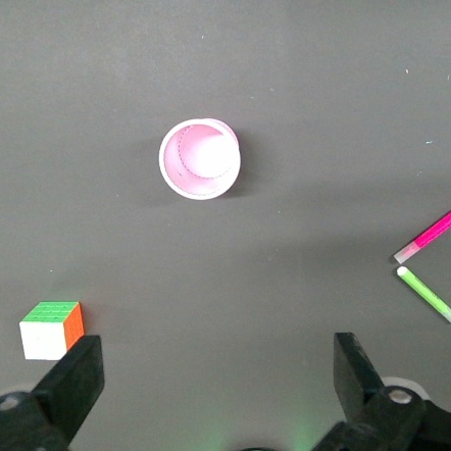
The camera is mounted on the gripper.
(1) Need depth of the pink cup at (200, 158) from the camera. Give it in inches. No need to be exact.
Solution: The pink cup at (200, 158) appears at a camera distance of 21 inches.
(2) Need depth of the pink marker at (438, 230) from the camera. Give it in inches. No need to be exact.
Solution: The pink marker at (438, 230) appears at a camera distance of 22 inches.
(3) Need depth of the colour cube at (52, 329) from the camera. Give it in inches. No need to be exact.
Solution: The colour cube at (52, 329) appears at a camera distance of 21 inches.
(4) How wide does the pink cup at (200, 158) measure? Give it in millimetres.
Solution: To grasp the pink cup at (200, 158), the gripper must open about 89 millimetres.
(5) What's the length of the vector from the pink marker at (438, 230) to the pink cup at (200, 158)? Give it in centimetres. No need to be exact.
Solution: The distance from the pink marker at (438, 230) to the pink cup at (200, 158) is 35 centimetres.
